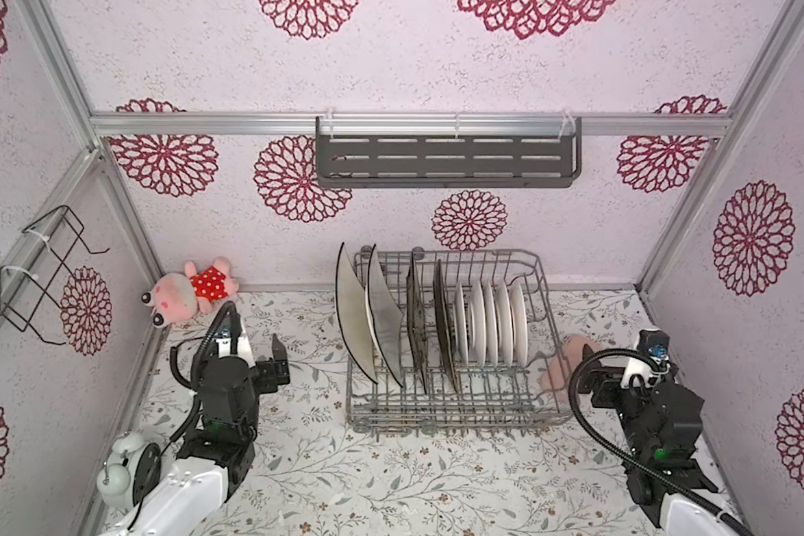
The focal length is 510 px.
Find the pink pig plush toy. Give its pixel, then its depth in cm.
(175, 299), 112.1 cm
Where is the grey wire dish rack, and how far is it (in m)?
(429, 352), 1.097 m
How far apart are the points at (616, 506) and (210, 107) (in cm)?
102.6
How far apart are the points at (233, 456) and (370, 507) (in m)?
0.35
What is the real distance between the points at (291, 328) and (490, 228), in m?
0.51
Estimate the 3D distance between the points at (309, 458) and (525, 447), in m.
0.41
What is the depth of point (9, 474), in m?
0.77
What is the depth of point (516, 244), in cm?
119.8
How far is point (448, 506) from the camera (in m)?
0.90
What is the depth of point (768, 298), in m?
0.90
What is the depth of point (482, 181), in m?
0.94
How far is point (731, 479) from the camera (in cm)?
98.1
